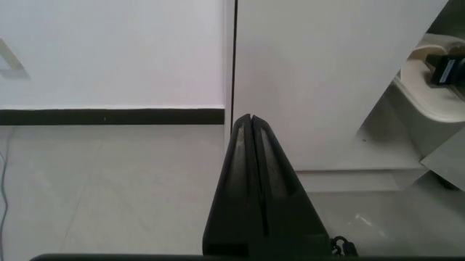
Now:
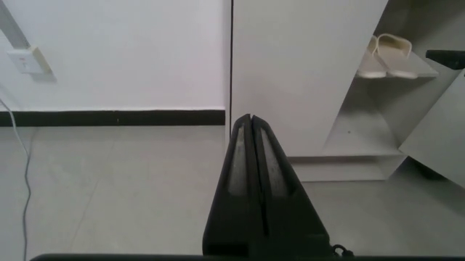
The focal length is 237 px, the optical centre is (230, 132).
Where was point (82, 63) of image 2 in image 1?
[57, 56]
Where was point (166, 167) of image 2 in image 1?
[158, 174]
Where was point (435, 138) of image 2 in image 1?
out of view
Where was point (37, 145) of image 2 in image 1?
[14, 147]
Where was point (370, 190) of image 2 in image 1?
[384, 202]
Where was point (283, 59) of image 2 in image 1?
[300, 70]
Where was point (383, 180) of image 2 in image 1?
[399, 191]
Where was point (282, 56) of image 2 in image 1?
[299, 66]
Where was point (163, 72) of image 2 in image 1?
[153, 68]
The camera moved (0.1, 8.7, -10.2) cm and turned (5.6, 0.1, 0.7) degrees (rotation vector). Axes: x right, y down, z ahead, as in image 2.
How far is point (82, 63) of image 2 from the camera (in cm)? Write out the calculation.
In image 1: (57, 56)
Lens distortion: small
Corrected for the turn = (57, 56) rotated by (-5.6, -0.1, -0.7) degrees = (60, 83)
Disparity in x = 60 - 82 = -22 px
Pixels from centre = 60 - 230 = -170 px
Depth = (focal length × move right - pixels from centre × move ahead) / disparity = (237 × 0.1 - (-170) × (-10.2)) / (-22) = (23.7 - 1734) / (-22) = -1710.3 / (-22) = 77.7 cm
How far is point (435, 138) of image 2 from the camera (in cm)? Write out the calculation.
In image 1: out of view, so can't triangulate
Depth ≈ 63.3 cm
